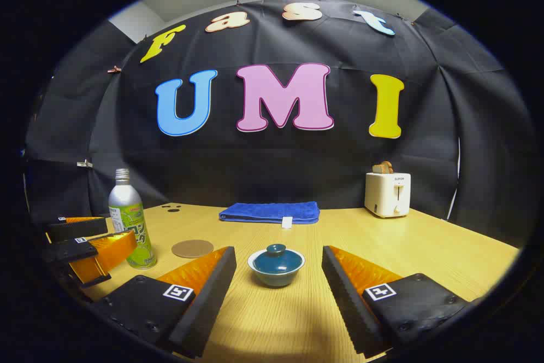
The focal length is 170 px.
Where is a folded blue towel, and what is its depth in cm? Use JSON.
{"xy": [271, 212], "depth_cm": 60.7}
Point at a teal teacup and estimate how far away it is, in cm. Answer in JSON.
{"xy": [276, 267], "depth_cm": 20.4}
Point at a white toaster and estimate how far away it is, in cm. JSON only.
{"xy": [388, 193], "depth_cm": 48.0}
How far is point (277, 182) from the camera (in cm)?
71.2
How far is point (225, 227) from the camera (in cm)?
49.9
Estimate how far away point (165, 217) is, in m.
0.548
